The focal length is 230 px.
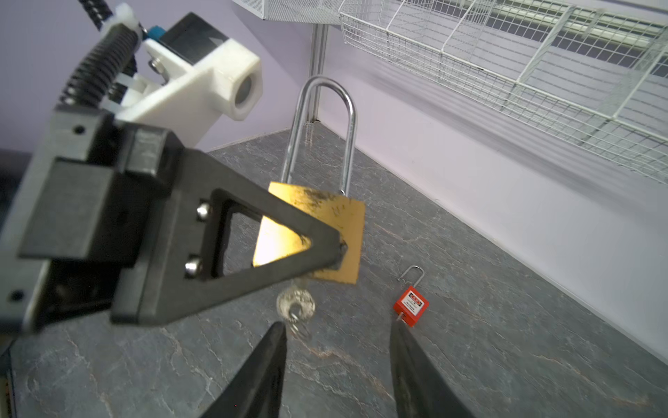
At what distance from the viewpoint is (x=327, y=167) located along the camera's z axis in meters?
0.63

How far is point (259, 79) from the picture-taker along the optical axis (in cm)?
14.9

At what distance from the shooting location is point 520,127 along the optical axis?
47.1 cm

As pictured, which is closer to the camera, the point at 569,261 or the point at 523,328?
the point at 523,328

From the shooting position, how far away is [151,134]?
0.08 meters

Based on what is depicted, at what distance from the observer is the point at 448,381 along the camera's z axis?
1.069 ft

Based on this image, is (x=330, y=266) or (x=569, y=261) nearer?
(x=330, y=266)

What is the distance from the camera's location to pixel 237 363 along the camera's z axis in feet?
0.97

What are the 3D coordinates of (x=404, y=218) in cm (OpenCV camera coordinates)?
(15.4, 3.7, 54.3)

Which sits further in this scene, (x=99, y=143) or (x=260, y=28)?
(x=260, y=28)

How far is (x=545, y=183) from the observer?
47.1cm

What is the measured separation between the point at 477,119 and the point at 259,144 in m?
0.54

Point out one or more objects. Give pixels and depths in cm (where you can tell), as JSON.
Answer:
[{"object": "key", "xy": [296, 304], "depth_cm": 12.1}, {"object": "wire shelf", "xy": [506, 83]}, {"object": "brass padlock", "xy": [336, 220], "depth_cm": 12.8}]

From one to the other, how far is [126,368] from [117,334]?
0.04 meters

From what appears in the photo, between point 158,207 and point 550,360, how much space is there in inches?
21.63

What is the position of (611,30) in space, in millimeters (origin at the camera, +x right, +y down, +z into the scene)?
(387, -225, 329)

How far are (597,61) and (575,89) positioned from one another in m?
0.04

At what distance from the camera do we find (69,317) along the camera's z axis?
0.07m
